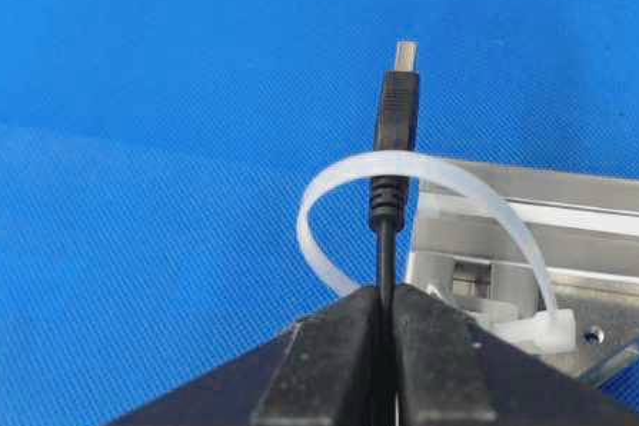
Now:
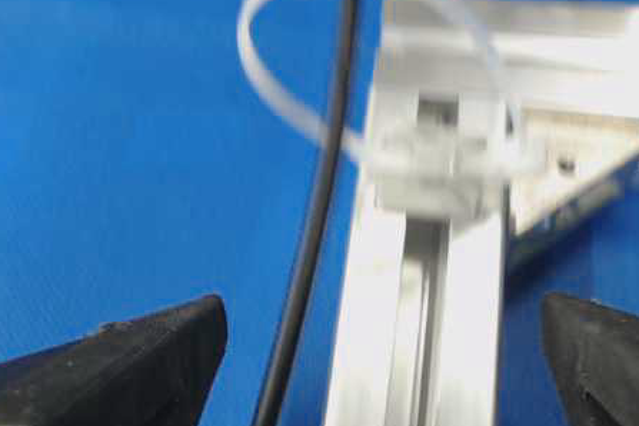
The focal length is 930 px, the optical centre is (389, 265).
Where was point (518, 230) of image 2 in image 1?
hidden
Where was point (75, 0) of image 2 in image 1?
[128, 150]
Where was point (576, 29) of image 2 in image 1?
[598, 204]
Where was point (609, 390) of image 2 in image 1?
on the gripper
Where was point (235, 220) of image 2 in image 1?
hidden
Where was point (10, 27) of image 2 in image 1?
[68, 174]
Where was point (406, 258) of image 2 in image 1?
hidden
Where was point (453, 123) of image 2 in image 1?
[485, 288]
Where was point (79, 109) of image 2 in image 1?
[130, 254]
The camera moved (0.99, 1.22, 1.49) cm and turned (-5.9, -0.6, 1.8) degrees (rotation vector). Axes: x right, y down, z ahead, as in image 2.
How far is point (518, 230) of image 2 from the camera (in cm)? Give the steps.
Match in image 1: hidden, so can't triangulate
Depth ≈ 17.6 cm
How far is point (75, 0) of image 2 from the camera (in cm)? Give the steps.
Match in image 1: (128, 150)
Lens distortion: small
Corrected for the turn = (128, 150) rotated by (5.9, 0.6, -1.8) degrees = (129, 60)
Parallax in y = 60 − 0 = 60 px
Pixels from centre = 60 − 265 = -205 px
Depth = (focal length × move down − pixels from centre × move ahead) / parallax = (930 × 1.22 − (-205) × 1.49) / 60 = (1134.6 − (-305.45)) / 60 = 1440.05 / 60 = 24.0 cm
